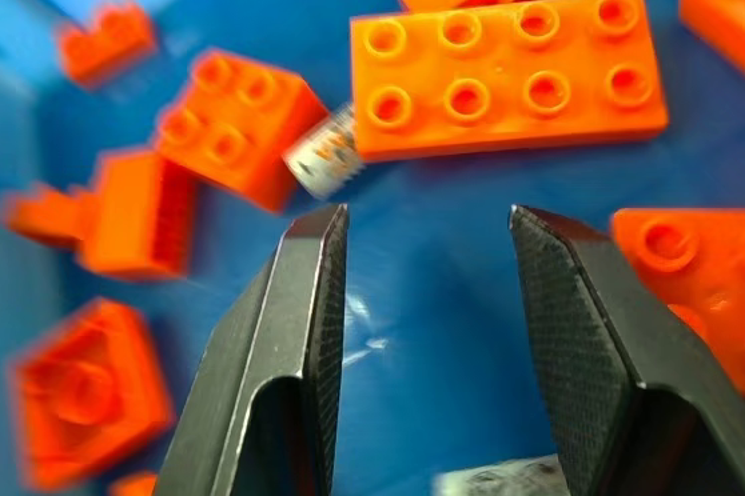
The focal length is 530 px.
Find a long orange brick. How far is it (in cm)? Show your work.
Location: (558, 72)
Endpoints: (354, 93), (656, 62)
Size in pixels = √((656 - 354)² + (93 - 62)²) = 304 px
Real size ≈ 6.3 cm
Depth = focal length × real size / size in pixels = 530 × 6.3 / 304 = 11.0 cm
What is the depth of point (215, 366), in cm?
6.2
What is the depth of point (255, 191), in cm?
13.1
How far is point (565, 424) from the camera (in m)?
0.073
